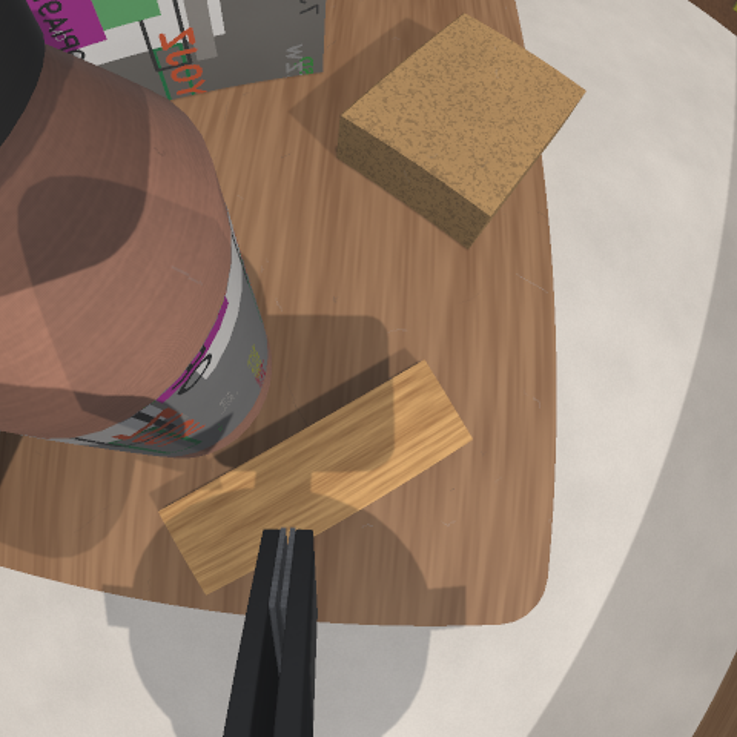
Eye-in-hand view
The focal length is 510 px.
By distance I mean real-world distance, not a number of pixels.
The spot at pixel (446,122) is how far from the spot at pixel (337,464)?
108mm.
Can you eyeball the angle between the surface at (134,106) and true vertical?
28°.
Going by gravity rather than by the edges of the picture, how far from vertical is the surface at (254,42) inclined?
0°.
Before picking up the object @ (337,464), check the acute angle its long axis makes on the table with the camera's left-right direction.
31°.
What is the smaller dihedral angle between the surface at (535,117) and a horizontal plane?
0°.
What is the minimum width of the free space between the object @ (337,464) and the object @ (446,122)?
42mm.
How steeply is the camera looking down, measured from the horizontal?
77°.
